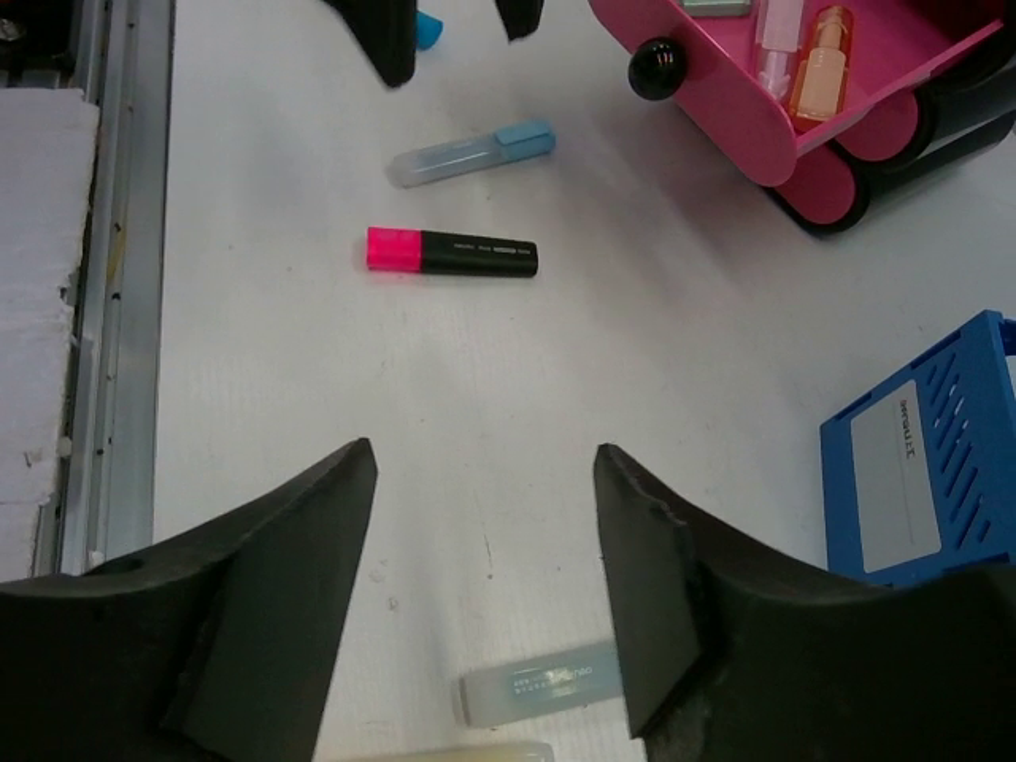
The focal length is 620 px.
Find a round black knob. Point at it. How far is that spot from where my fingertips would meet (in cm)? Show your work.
Where the fingertips would meet: at (481, 459), depth ≈ 14.9 cm
Round black knob: at (653, 69), depth ≈ 31.7 cm
Forward = object depth − fingertip depth = 31.7 − 14.9 = 16.8 cm
Right of the fingertips ≈ 8.1 cm
Down from the fingertips ≈ -18.2 cm
Total distance = √(forward² + right² + down²) = √(16.8² + 8.1² + (-18.2)²) = 26.1 cm
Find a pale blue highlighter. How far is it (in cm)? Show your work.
Pixel: (473, 151)
Edge pixels: (390, 174), (554, 133)
Apparent span = √((554 − 390)² + (174 − 133)²) = 169 px
Physical span ≈ 12.1 cm
Distance = focal length × physical span ÷ apparent span = 620 × 12.1 ÷ 169 = 44.4 cm
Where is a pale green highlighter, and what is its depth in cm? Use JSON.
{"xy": [540, 686], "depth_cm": 28.1}
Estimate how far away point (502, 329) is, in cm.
37.3
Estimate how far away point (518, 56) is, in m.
0.494
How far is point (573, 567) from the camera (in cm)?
31.4
